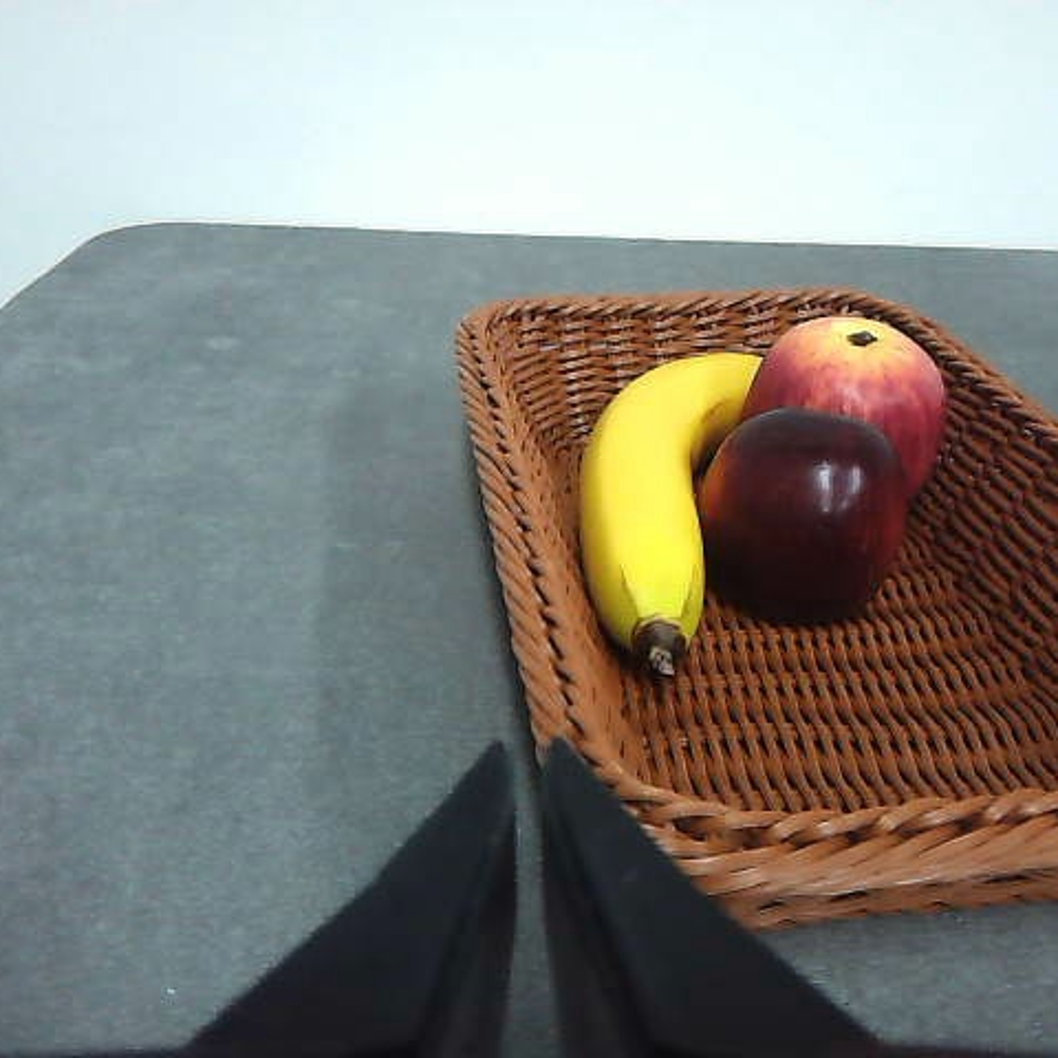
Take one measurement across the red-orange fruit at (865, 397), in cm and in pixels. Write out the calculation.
Real span ≈ 6.8 cm
Endpoints: (769, 348), (942, 436)
Span in the image = √((942 − 769)² + (436 − 348)²) = 194 px
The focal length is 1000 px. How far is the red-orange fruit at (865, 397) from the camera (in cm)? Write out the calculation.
Distance = focal length × real span / span in the image = 1000 × 6.8 / 194 = 35.1 cm
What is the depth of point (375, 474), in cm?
43.4
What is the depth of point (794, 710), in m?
0.305
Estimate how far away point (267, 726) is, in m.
0.302
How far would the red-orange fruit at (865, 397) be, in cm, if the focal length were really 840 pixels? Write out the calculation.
Distance = focal length × real span / span in the image = 840 × 6.8 / 194 = 29.4 cm
